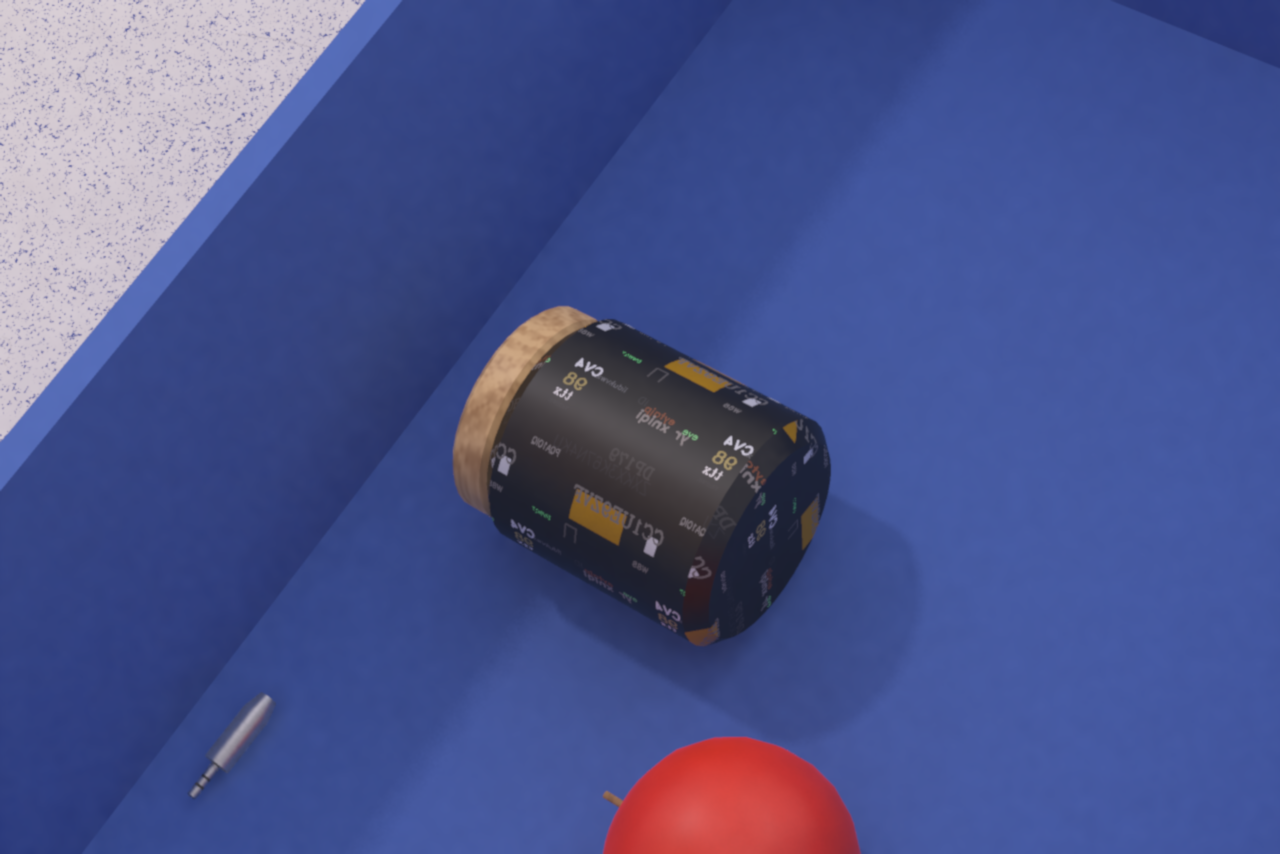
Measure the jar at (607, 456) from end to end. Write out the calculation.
Actual span ~ 12.5 cm
Edge pixels: (473, 388), (802, 556)
Apparent span = sqrt((802 - 473)**2 + (556 - 388)**2) = 369 px
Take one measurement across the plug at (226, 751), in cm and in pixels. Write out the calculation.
Actual span ~ 4.2 cm
Edge pixels: (191, 796), (269, 697)
Apparent span = sqrt((269 - 191)**2 + (796 - 697)**2) = 126 px
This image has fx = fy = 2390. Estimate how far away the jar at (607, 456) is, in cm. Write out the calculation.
Depth = focal length * actual span / apparent span = 2390 * 12.5 / 369 = 81.0 cm
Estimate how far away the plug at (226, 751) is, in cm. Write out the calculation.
Depth = focal length * actual span / apparent span = 2390 * 4.2 / 126 = 79.7 cm
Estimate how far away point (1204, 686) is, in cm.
77.6
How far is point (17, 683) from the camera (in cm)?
74.7
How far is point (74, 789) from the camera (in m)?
0.801
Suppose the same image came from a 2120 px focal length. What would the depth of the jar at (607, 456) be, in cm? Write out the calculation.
Depth = focal length * actual span / apparent span = 2120 * 12.5 / 369 = 71.8 cm
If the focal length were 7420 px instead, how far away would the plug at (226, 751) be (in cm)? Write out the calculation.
Depth = focal length * actual span / apparent span = 7420 * 4.2 / 126 = 247.3 cm
